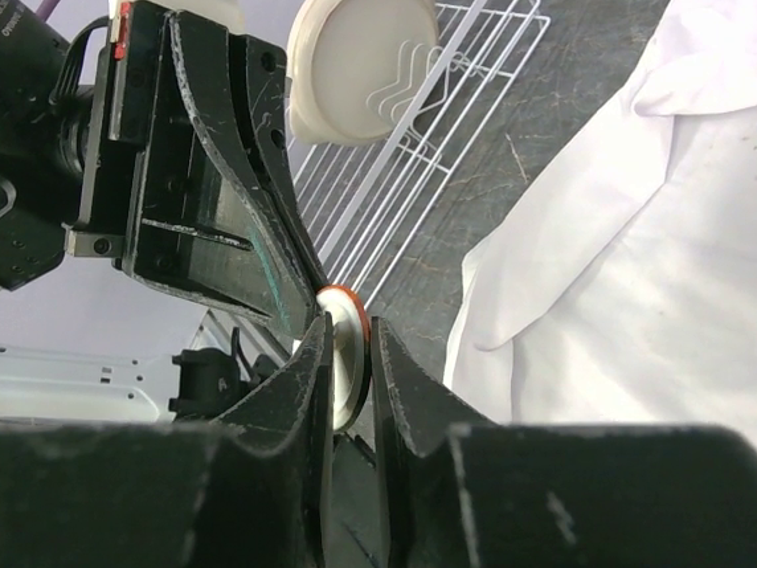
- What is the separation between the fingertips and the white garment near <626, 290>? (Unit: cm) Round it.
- Something like 29 centimetres.
